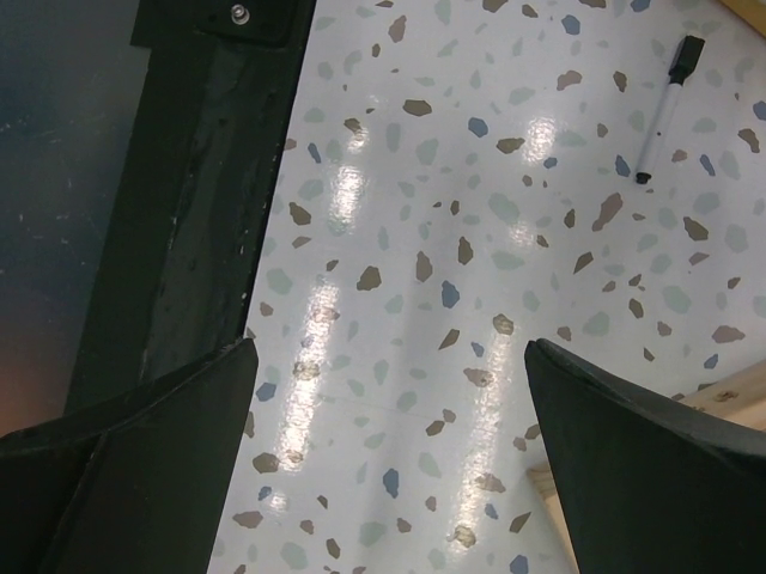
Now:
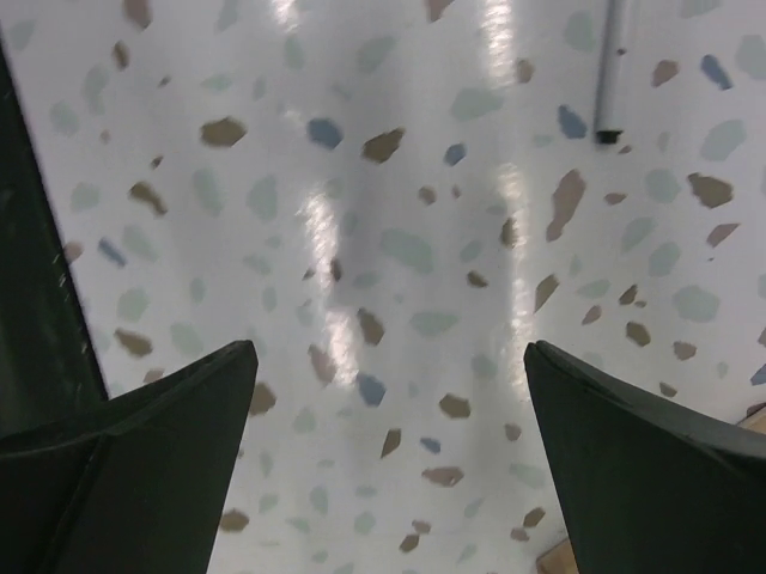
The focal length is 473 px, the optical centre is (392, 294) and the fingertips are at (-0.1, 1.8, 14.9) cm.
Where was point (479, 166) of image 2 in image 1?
[562, 174]
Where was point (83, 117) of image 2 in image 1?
[336, 73]
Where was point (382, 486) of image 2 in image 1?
[431, 372]
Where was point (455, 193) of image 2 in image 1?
[544, 184]
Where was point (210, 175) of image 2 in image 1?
[398, 128]
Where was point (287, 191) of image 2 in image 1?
[443, 152]
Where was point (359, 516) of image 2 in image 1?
[406, 393]
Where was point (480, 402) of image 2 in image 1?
[521, 326]
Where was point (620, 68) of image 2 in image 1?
[657, 142]
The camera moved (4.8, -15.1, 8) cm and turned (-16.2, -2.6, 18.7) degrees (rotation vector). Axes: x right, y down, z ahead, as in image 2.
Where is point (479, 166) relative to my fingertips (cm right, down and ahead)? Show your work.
Same point in image 1: (562, 174)
Lens distortion: small
With the camera's turn undone = (562, 174) rotated by (16.2, 2.6, -18.7) degrees = (533, -49)
Parallax in y = -49 - 166 = -215 px
Pixels from centre = -49 - 294 = -343 px
Depth = (focal length * move down - pixels from centre * move ahead) / parallax = (473 * (-15.1) - (-343) * 8) / (-215) = (-7142.3 - (-2744)) / (-215) = -4398.3 / (-215) = 20.5 cm
Right of the camera = (x - centre x) * depth / focal length = (479 - 392) * 20.5 / 473 = 3.8 cm
Down from the camera = (y - centre y) * depth / focal length = (166 - 294) * 20.5 / 473 = -5.5 cm
Offset = (right, down, depth) - fingertips = (3.8, -5.5, 20.5) - (-0.1, 1.8, 14.9) = (3.9, -7.3, 5.6) cm
Between the fingers? no
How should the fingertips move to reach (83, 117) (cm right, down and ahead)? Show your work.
Same point in image 1: (336, 73)
Lens distortion: small
With the camera's turn undone = (336, 73) rotated by (16.2, 2.6, -18.7) degrees = (244, -80)
Parallax in y = -80 - 117 = -197 px
Pixels from centre = -80 - 294 = -374 px
Depth = (focal length * move down - pixels from centre * move ahead) / parallax = (473 * (-15.1) - (-374) * 8) / (-197) = (-7142.3 - (-2992)) / (-197) = -4150.3 / (-197) = 21.1 cm
Right of the camera ~ -14.0 cm
Down from the camera ~ -8.0 cm
Offset = (right, down, depth) - fingertips = (-14.0, -8.0, 21.1) - (-0.1, 1.8, 14.9) = (-13.9, -9.8, 6.2) cm
Between the fingers? no
